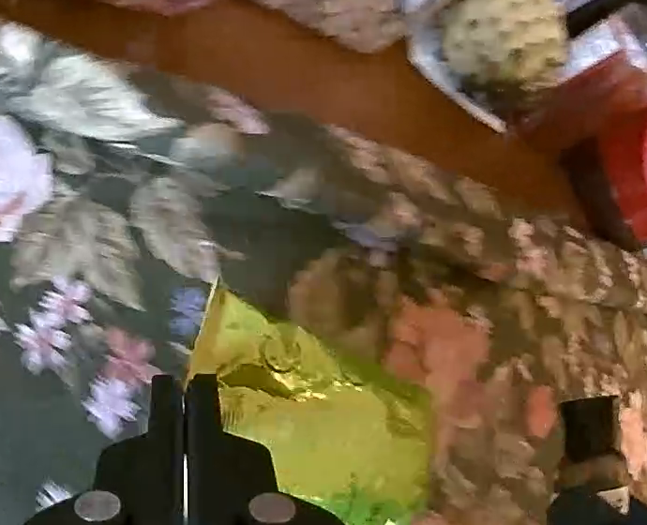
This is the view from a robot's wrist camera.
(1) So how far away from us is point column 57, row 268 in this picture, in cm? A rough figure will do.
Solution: around 13 centimeters
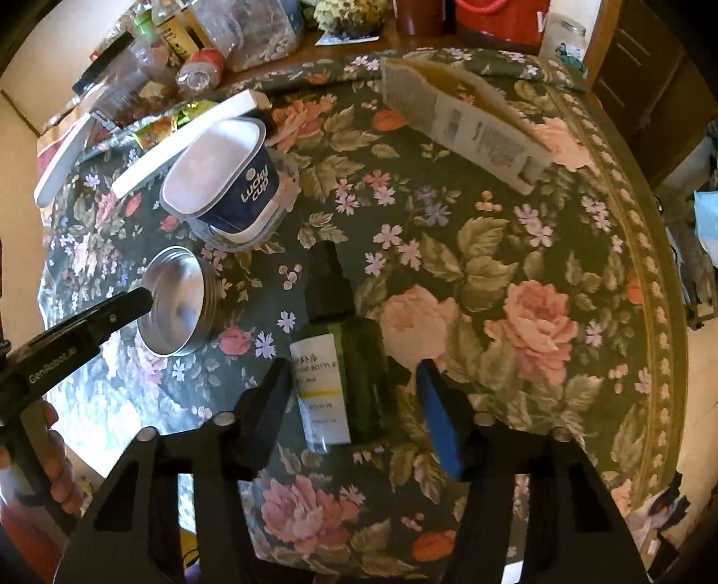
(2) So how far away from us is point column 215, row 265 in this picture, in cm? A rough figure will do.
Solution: around 16 centimeters
